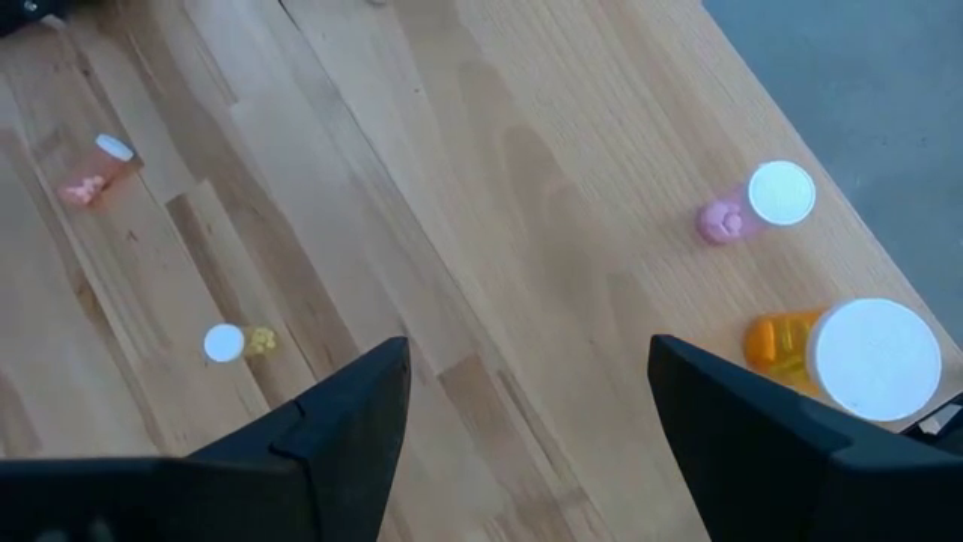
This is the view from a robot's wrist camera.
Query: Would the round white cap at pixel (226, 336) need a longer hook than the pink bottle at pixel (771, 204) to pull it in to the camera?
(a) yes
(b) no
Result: a
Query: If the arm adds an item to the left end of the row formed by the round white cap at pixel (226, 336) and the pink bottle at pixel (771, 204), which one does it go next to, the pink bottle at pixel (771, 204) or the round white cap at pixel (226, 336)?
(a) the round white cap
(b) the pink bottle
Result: a
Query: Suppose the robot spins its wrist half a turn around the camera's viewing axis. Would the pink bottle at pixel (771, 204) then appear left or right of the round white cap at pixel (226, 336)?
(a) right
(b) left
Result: b
